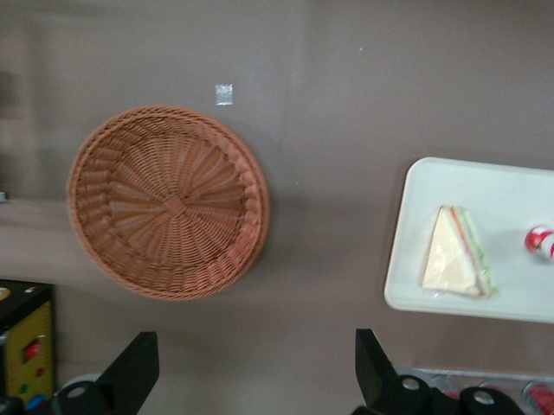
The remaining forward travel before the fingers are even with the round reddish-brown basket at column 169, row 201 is 14.9in.
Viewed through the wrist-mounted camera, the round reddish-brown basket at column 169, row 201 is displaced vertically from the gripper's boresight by 0.3in up.
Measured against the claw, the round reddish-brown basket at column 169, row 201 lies left.
